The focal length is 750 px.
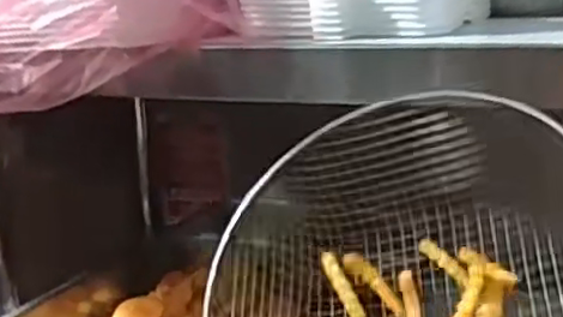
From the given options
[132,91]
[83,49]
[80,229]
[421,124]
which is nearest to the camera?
[421,124]

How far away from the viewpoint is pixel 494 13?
77.8 cm

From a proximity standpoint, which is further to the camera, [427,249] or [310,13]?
[310,13]

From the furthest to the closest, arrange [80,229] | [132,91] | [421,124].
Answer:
[80,229] → [132,91] → [421,124]

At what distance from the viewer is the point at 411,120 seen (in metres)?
0.437

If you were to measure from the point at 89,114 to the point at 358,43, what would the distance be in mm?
396

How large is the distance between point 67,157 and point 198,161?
6.34 inches

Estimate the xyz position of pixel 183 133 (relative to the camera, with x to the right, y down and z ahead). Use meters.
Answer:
(-0.115, -0.029, 0.916)

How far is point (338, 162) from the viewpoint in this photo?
0.448 m

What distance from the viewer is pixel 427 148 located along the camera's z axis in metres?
0.447

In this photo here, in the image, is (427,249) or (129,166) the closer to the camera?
(427,249)

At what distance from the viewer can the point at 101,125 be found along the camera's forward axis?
2.827 feet

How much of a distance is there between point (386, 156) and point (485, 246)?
0.082 m

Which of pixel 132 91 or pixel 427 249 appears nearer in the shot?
pixel 427 249

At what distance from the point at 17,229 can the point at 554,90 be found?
549 millimetres

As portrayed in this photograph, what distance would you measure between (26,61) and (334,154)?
0.864 feet

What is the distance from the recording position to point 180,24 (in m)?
0.577

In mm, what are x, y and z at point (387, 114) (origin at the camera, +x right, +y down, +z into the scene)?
(62, -26, 435)

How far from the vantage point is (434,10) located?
1.828 feet

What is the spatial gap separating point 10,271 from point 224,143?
285mm

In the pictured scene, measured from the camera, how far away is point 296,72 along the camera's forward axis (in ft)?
2.179

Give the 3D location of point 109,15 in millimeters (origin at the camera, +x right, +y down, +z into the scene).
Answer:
(-122, -102, 555)

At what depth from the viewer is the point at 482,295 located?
42.0 centimetres
